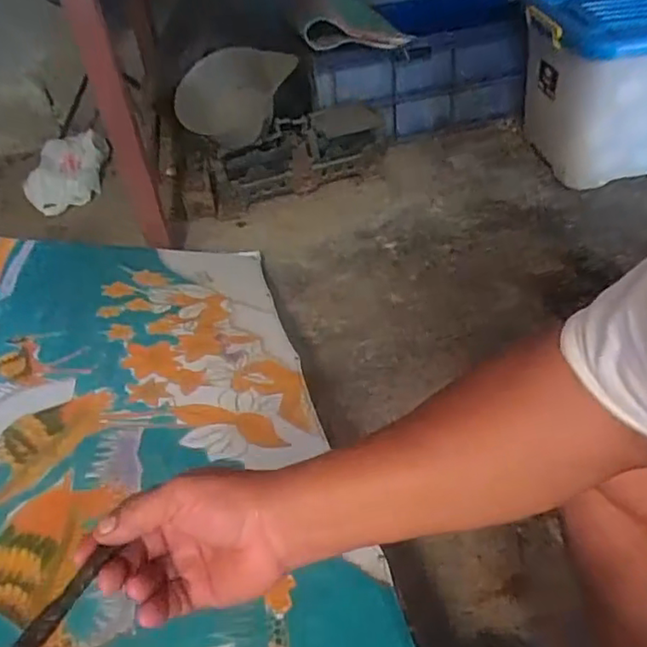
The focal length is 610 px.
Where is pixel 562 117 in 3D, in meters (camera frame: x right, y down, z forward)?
(0.538, -0.463, 1.380)

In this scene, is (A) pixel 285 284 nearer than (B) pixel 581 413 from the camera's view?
No

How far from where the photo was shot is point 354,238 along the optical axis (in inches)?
54.90

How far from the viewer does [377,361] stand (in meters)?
1.140

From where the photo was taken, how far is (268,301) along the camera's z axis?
1185 mm

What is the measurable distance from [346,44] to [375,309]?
698mm

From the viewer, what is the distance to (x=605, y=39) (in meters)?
1.250

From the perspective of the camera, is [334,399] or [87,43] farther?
[87,43]

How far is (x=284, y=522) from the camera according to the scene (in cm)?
39.4

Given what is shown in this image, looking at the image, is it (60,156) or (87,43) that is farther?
(60,156)

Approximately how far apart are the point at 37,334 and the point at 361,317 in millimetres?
583

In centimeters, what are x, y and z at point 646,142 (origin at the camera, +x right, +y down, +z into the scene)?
(72.1, -40.4, 136.6)

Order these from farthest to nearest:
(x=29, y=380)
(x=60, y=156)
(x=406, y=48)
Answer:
(x=60, y=156), (x=406, y=48), (x=29, y=380)

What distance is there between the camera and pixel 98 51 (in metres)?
1.312

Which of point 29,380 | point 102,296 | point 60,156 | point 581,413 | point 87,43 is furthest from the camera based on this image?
point 60,156

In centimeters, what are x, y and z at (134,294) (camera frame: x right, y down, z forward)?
(-33.8, -5.1, 109.7)

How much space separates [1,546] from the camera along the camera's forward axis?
0.609 metres

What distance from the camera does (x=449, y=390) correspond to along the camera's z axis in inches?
15.89

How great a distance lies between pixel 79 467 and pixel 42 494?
0.184ft

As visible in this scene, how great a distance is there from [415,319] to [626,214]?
573 millimetres

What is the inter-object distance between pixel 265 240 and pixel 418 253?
0.435 metres

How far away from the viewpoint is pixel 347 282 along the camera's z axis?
1.293 m

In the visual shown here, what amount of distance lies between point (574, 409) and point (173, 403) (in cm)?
60.5
